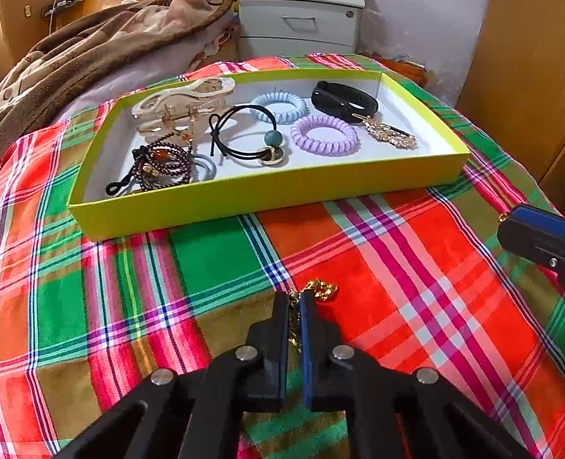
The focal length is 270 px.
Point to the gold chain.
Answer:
(319, 289)

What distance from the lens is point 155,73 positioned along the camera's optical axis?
1.573 feet

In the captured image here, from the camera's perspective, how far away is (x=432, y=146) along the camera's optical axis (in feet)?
0.677

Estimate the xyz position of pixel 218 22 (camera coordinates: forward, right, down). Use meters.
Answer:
(0.649, -0.206, -0.640)

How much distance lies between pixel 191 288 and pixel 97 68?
540 mm

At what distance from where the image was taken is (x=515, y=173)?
0.693ft

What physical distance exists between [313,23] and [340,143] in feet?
2.430

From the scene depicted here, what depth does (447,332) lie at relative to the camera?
121 millimetres

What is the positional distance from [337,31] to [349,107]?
0.691 meters

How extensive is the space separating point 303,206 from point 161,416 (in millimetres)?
141

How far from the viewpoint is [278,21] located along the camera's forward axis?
2.221 ft

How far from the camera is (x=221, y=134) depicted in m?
0.211

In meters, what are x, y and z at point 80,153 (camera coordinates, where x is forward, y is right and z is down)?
(0.206, -0.199, -0.074)

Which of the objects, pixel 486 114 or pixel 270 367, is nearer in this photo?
pixel 270 367

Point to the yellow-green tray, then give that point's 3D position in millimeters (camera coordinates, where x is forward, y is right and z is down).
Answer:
[262, 193], at (151, -11, -20)

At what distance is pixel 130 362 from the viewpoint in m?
0.107

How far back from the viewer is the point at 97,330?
4.55 inches

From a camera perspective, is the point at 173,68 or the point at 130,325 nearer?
the point at 130,325

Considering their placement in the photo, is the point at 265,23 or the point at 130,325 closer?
the point at 130,325
